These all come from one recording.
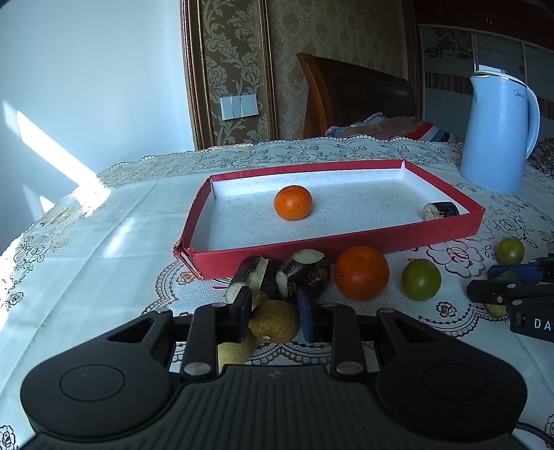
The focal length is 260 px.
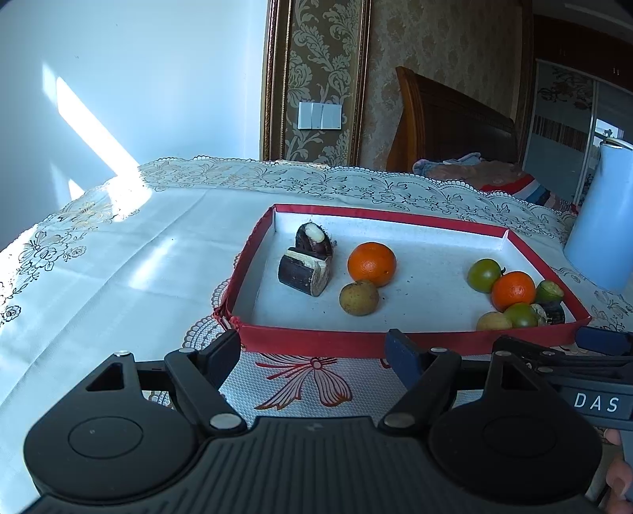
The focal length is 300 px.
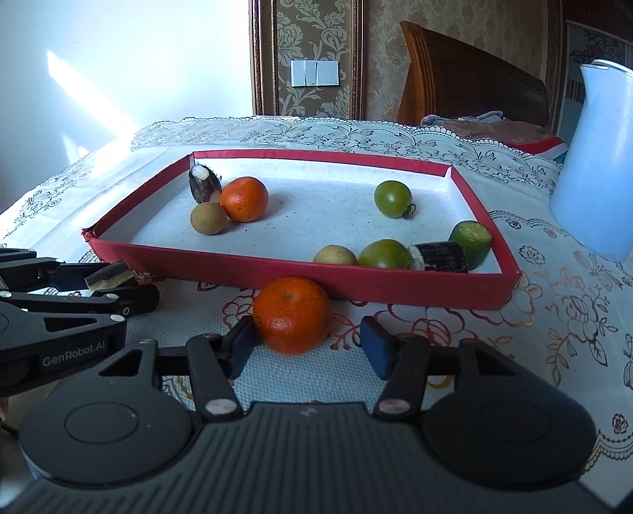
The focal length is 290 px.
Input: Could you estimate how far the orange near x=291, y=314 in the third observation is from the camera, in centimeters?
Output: 13.8 centimetres.
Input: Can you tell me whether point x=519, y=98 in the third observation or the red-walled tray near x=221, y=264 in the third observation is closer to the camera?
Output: The red-walled tray near x=221, y=264 in the third observation.
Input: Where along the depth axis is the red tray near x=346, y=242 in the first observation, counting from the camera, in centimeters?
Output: 20.8 centimetres.
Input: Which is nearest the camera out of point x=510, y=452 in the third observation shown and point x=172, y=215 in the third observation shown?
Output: Point x=510, y=452 in the third observation shown.
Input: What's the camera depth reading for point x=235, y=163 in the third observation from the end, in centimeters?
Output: 52.9 centimetres.
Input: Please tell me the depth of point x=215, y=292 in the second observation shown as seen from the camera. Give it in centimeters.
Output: 24.2 centimetres.
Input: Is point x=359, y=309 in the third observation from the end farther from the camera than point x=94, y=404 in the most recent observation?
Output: Yes.
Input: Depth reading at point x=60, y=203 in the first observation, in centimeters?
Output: 44.9 centimetres.
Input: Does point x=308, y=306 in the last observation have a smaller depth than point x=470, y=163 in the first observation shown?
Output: Yes.
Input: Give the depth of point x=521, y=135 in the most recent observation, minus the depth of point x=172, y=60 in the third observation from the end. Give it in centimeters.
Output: 39.3 centimetres.
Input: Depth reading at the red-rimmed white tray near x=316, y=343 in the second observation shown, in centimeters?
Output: 17.6 centimetres.
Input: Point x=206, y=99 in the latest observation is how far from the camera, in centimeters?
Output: 79.9 centimetres.
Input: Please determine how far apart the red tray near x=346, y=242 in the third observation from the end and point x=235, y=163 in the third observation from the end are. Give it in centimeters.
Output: 38.2 centimetres.
